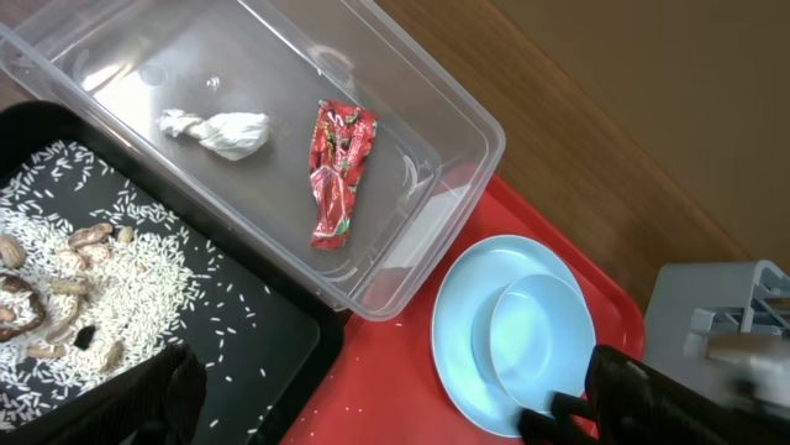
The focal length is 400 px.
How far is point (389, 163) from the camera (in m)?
0.385
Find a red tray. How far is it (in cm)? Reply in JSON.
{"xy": [379, 402], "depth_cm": 33.6}
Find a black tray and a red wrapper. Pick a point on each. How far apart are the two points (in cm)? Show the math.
Black tray: pixel (291, 345), depth ≈ 31.9 cm
Red wrapper: pixel (343, 134), depth ≈ 36.1 cm
Difference across the image ≈ 18.1 cm
Depth difference = 36.1 − 31.9 = 4.2 cm
Distance = √(difference across the image² + depth difference²) = √(18.1² + 4.2²) = 18.6 cm
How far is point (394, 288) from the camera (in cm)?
27.2
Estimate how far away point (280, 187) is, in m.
0.341
